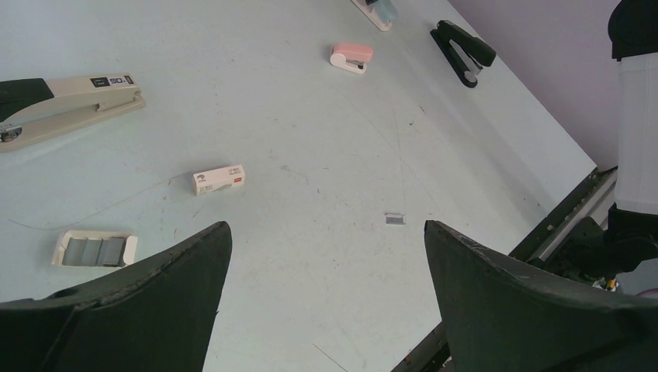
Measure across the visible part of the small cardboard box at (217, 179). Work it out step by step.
Real size ≈ 5.5 cm
Edge pixels: (194, 185), (245, 174)
Size in pixels = sqrt((245 - 194)^2 + (185 - 174)^2) = 52 px
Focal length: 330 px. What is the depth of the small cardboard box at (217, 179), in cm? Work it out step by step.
Distance = focal length * real size / size in pixels = 330 * 5.5 / 52 = 34.9 cm
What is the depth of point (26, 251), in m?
0.30
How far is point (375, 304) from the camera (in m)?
0.39
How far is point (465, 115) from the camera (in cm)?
60.9
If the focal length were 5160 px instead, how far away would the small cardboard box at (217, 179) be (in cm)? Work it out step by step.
Distance = focal length * real size / size in pixels = 5160 * 5.5 / 52 = 545.8 cm
